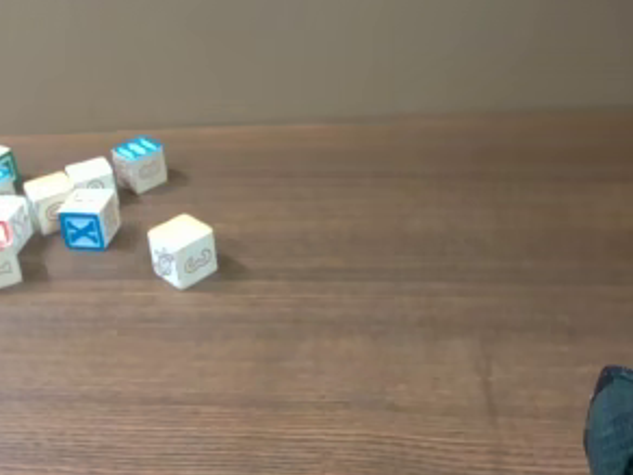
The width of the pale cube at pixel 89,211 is 4 cm.
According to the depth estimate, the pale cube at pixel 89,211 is 46 cm from the camera.
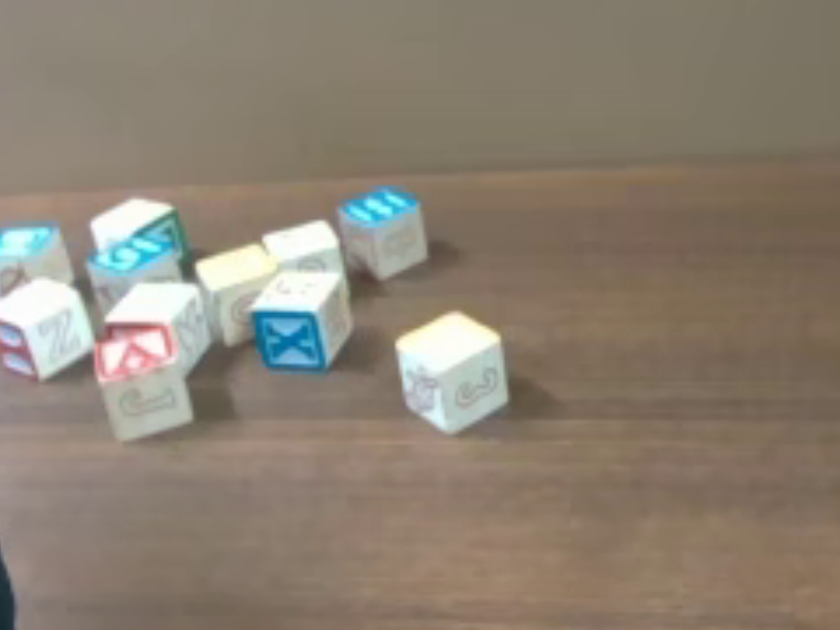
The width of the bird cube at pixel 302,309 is 4 cm.
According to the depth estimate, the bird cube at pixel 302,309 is 46 cm from the camera.
